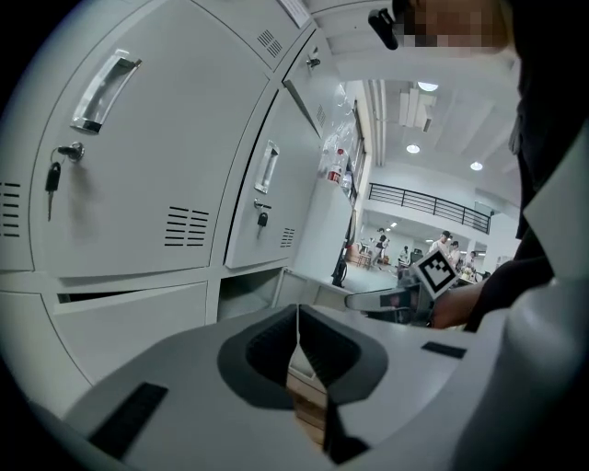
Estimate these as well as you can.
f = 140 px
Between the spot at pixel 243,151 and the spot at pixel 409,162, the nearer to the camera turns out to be the spot at pixel 243,151.
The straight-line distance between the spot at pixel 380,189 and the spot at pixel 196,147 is 6.04 m.
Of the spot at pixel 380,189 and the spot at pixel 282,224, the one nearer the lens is the spot at pixel 282,224.
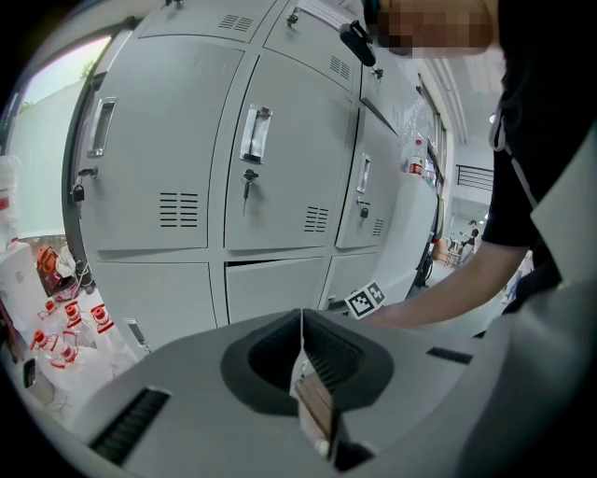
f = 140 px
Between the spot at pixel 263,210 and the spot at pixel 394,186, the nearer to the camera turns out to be the spot at pixel 263,210.
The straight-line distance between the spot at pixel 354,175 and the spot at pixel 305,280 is 0.32 m.
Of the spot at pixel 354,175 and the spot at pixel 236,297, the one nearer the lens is the spot at pixel 236,297.
